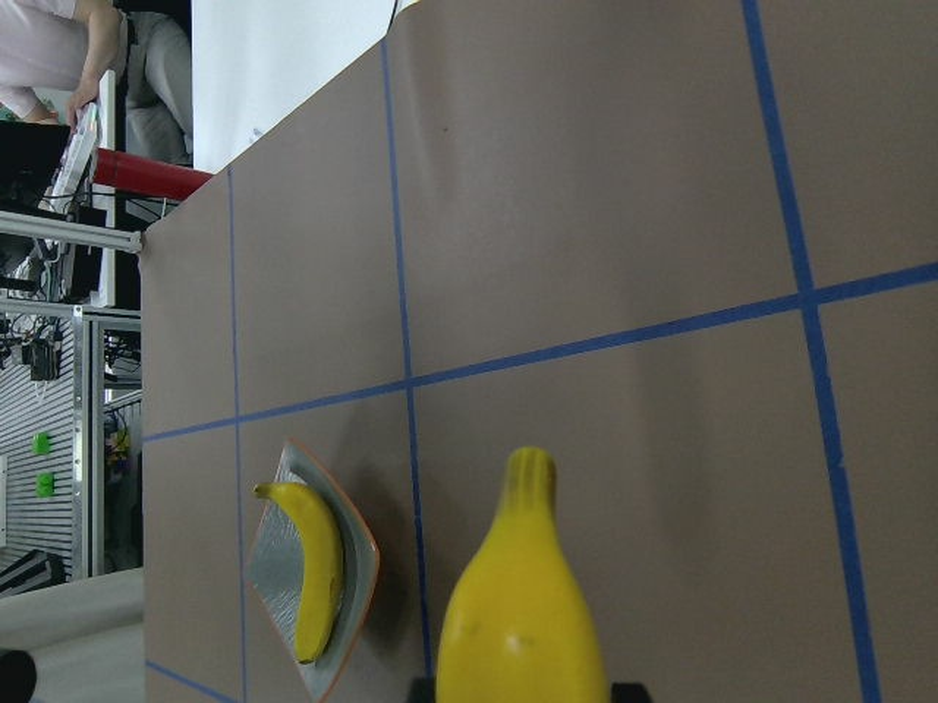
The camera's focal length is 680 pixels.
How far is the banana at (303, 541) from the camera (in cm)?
69.3
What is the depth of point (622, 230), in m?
0.527
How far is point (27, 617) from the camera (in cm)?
152.1
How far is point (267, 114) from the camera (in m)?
1.197
